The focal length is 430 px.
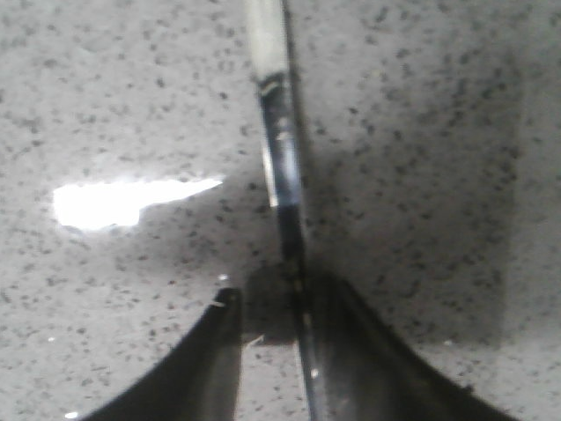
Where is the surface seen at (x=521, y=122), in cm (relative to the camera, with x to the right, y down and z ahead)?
(6.0, -2.2, 11.0)

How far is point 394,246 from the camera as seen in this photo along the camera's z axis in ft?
0.40

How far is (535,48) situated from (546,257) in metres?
0.06

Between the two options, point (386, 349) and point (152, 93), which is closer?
point (386, 349)

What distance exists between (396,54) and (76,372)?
0.435ft

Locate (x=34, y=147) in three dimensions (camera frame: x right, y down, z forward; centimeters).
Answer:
(-6.6, -1.7, 11.7)

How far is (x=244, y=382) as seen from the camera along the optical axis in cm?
13.7

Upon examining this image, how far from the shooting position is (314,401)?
0.14 meters

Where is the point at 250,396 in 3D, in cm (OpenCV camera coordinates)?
(-0.9, 5.8, 13.8)

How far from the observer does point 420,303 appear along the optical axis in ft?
0.41

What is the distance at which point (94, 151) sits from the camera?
117 millimetres

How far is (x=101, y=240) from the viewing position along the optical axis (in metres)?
0.12

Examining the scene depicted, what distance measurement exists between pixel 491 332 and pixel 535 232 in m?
0.03

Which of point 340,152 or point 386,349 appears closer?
point 386,349

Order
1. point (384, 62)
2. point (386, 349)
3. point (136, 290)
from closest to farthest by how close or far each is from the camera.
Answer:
1. point (386, 349)
2. point (384, 62)
3. point (136, 290)

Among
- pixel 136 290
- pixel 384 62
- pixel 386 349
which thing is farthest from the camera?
pixel 136 290

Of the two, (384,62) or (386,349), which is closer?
(386,349)

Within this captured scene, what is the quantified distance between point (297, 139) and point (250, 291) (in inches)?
1.84

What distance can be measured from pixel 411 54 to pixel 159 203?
3.00 inches

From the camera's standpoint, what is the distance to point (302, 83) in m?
0.11

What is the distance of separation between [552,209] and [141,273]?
0.11 meters

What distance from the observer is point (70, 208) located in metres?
0.12

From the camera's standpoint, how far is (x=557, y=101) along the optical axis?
108 millimetres
